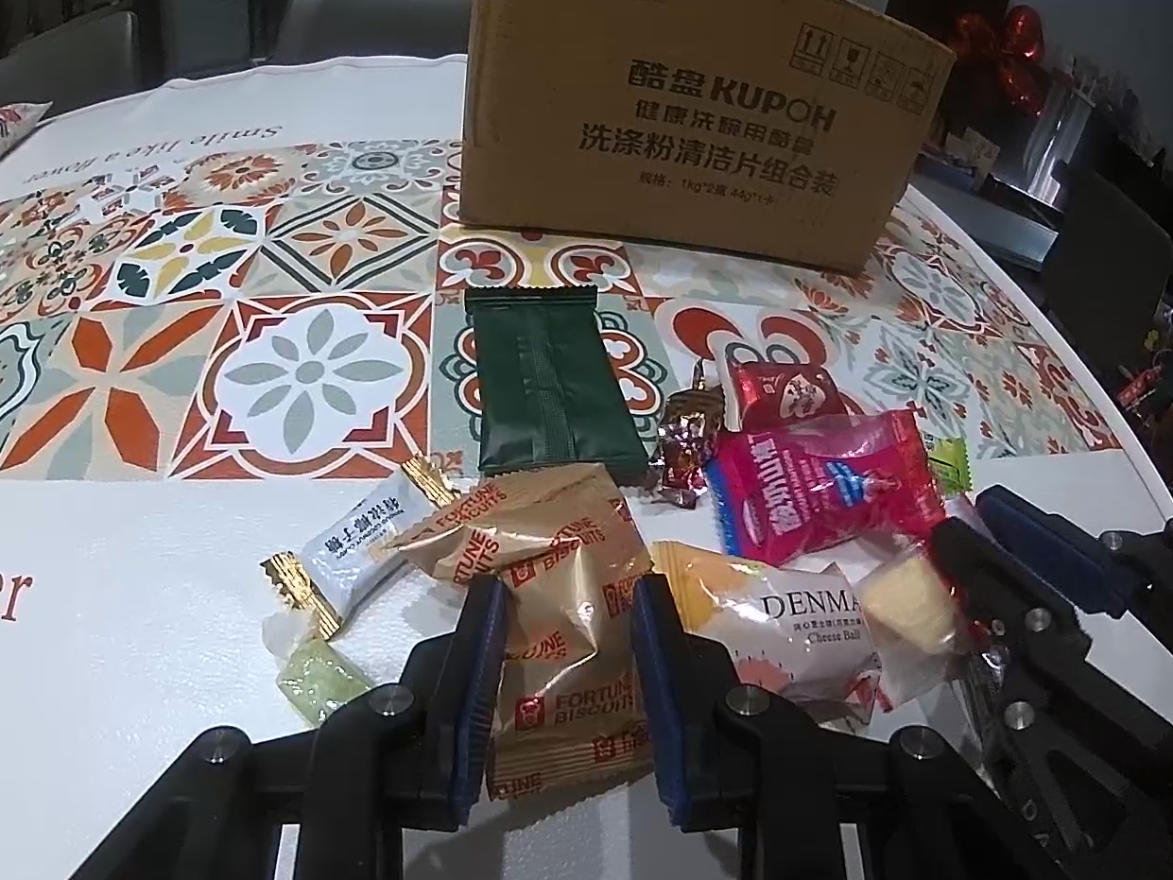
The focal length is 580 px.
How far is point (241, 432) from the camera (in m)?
0.172
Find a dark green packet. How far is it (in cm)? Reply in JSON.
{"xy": [551, 394], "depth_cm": 19.0}
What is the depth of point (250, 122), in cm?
36.6
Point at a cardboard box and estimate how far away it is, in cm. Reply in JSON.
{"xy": [650, 91], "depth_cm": 21.6}
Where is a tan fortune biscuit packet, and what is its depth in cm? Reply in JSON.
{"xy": [556, 530], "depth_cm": 11.8}
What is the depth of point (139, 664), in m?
0.117
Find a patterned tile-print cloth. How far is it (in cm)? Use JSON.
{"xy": [225, 313], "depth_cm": 21.0}
